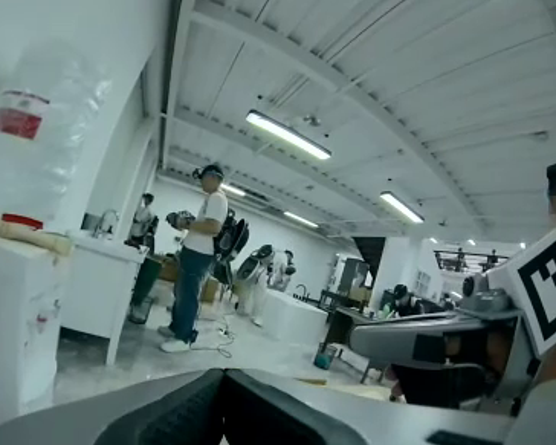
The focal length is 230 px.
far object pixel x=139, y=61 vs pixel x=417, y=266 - Pixel x=417, y=266
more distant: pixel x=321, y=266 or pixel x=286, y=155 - Pixel x=321, y=266
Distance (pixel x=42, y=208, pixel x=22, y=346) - 0.32 m
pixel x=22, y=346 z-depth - 0.24 m
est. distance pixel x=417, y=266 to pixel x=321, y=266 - 2.10 m
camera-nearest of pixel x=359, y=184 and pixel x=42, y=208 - Pixel x=42, y=208
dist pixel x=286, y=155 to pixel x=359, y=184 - 1.41 m
